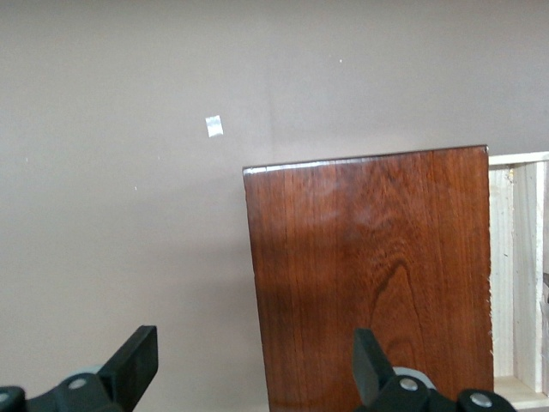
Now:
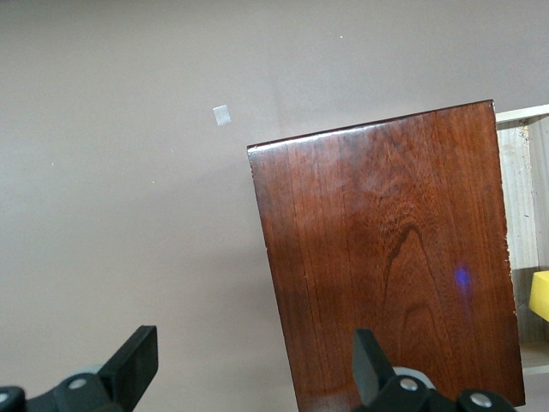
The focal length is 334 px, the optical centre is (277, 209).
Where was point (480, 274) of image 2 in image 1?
[462, 313]
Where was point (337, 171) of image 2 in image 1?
[332, 201]
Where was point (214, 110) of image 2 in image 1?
[206, 120]
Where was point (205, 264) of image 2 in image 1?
[183, 277]
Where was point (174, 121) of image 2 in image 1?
[164, 127]
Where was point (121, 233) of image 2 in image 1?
[96, 238]
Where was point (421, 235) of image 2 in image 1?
[409, 271]
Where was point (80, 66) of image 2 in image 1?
[67, 60]
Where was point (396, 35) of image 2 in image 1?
[394, 65]
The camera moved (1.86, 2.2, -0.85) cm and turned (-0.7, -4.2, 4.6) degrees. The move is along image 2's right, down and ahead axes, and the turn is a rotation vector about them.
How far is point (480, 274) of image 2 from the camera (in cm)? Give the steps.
Same point in image 1: (462, 313)
Lens distortion: small
With the camera's turn undone = (462, 313) rotated by (0.7, 4.2, -4.6) degrees = (503, 296)
Shift in x = 503 - 480 = 23 px
Pixels from centre = 503 - 277 = 226 px
Depth = (focal length * move right - pixels from centre * move ahead) / shift = (334 * 1.86 - 226 * (-0.85)) / 23 = (621.24 - (-192.1)) / 23 = 813.34 / 23 = 35.4 cm
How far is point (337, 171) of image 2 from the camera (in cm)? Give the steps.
Same point in image 1: (332, 201)
Lens distortion: small
With the camera's turn undone = (332, 201) rotated by (0.7, 4.2, -4.6) degrees = (357, 191)
Shift in x = 357 - 337 = 20 px
Pixels from centre = 357 - 277 = 80 px
Depth = (focal length * move right - pixels from centre * move ahead) / shift = (334 * 1.86 - 80 * (-0.85)) / 20 = (621.24 - (-68)) / 20 = 689.24 / 20 = 34.5 cm
